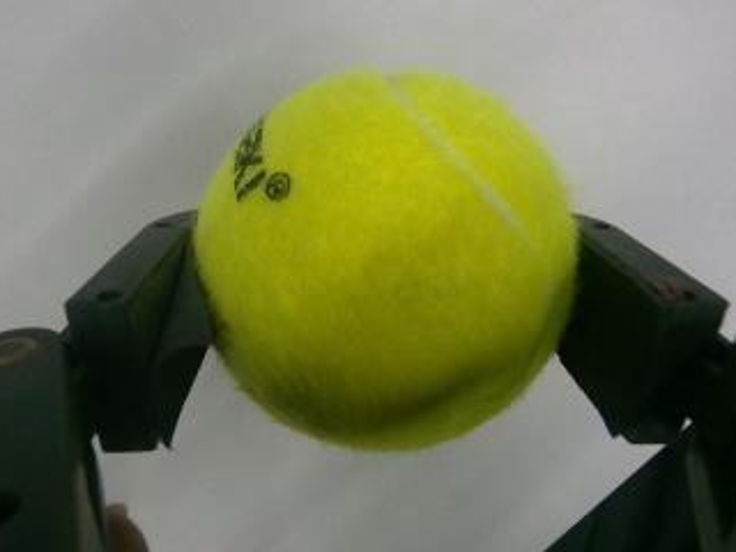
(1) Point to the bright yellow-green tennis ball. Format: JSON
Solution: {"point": [385, 261]}
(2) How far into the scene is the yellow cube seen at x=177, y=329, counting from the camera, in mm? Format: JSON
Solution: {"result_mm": null}
